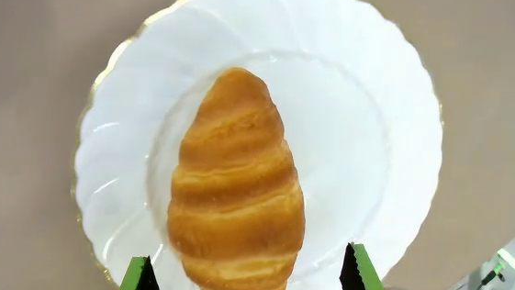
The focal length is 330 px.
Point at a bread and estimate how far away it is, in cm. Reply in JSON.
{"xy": [235, 215], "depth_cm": 14.5}
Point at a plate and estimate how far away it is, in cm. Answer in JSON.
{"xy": [349, 84], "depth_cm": 17.2}
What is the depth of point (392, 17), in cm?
17.0
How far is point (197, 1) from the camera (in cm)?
14.2
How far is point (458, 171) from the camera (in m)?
0.217
